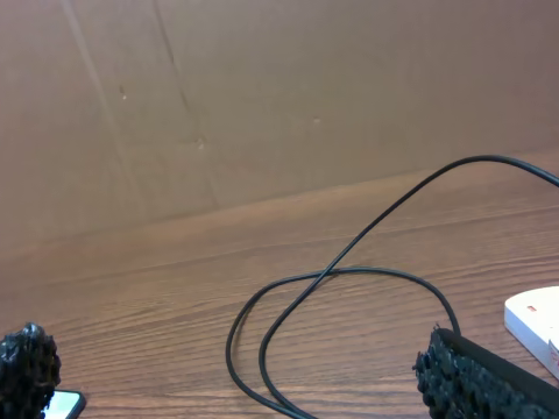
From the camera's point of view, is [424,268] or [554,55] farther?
[554,55]

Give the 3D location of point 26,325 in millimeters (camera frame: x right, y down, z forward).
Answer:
(-329, 151, 460)

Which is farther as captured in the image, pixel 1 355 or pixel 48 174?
pixel 48 174

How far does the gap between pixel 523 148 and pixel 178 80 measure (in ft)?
1.725

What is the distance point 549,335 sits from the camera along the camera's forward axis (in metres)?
0.271

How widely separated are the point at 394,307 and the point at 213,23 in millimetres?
448

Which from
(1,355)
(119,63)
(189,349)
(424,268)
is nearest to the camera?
(1,355)

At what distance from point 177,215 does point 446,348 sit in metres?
0.621

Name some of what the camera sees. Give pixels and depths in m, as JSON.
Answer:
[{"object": "brown cardboard wall", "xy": [224, 105], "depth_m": 0.585}]

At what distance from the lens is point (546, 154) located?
56.7cm

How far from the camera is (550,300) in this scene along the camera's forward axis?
0.297 meters

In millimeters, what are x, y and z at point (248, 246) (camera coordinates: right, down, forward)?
(-43, 50, 517)

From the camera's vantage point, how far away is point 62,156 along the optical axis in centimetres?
63.6

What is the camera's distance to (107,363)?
36.9 cm

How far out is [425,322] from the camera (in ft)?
1.101

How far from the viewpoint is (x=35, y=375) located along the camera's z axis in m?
0.080

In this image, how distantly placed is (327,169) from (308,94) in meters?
0.122

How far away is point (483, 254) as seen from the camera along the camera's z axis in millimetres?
400
